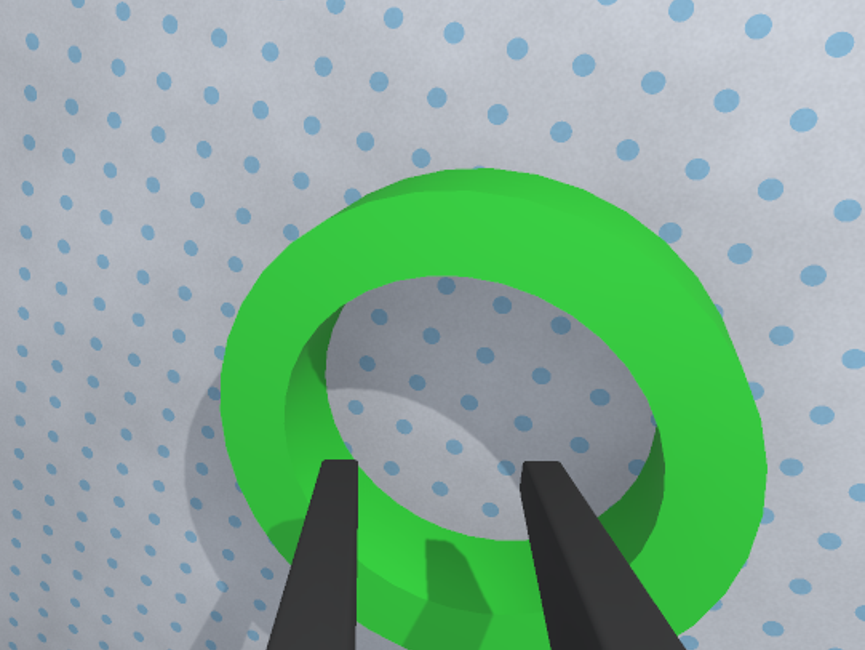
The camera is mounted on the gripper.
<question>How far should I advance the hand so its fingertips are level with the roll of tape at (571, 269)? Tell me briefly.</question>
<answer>Approx. 9 millimeters.</answer>
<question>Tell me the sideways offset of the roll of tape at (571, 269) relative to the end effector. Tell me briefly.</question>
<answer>Roughly 21 millimeters to the right for the roll of tape at (571, 269).</answer>
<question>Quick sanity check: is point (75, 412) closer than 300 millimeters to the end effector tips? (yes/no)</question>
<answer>Yes</answer>
